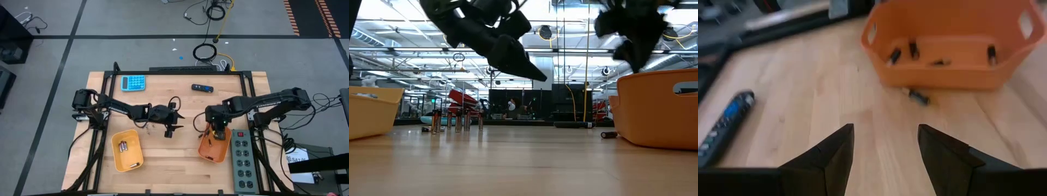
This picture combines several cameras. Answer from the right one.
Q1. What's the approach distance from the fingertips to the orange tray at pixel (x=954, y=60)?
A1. The forward offset of the orange tray at pixel (x=954, y=60) from the gripper's fingertips along the gripper's axis is 18.6 centimeters.

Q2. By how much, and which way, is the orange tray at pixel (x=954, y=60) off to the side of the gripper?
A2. Taken left-right from the claw, the orange tray at pixel (x=954, y=60) is located 11.6 centimeters right.

